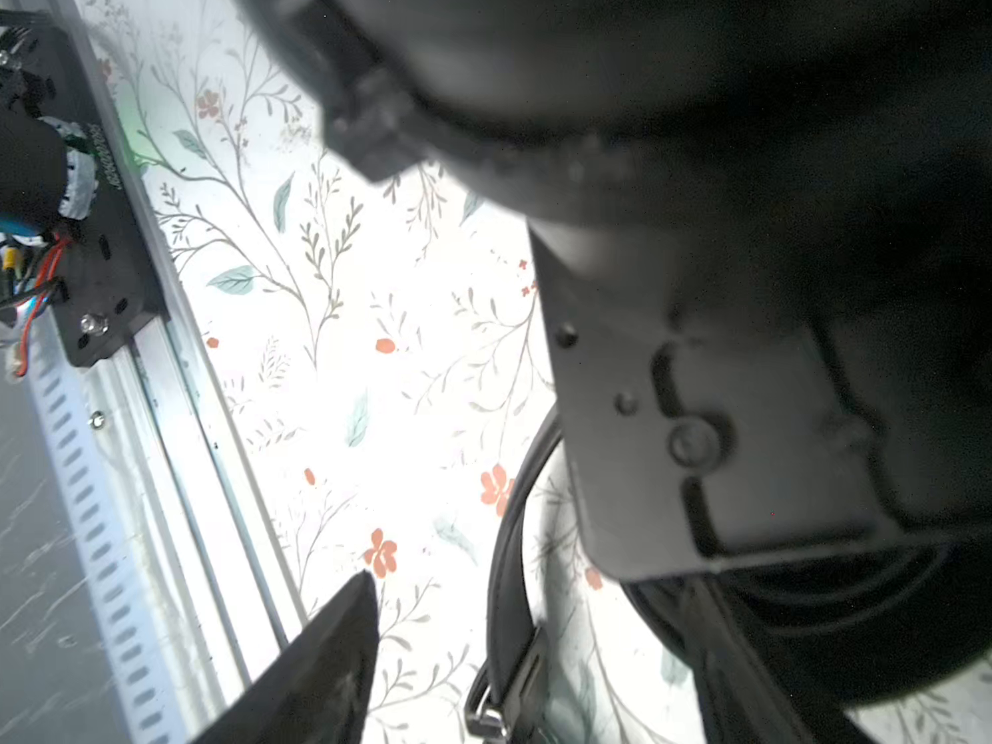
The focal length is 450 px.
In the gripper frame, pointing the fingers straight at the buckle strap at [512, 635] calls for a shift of 10 mm to the left and 75 mm down.
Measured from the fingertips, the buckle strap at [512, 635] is 84 mm away.
